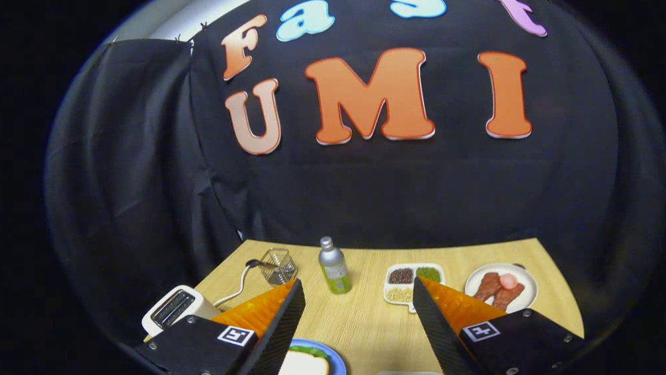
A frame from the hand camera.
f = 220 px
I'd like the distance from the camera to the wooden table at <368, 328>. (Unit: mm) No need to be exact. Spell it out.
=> Three hundred eighty-two millimetres.
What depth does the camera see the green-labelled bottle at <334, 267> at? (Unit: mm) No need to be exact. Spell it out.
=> Four hundred sixty-six millimetres.
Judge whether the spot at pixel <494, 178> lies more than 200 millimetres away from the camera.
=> Yes.
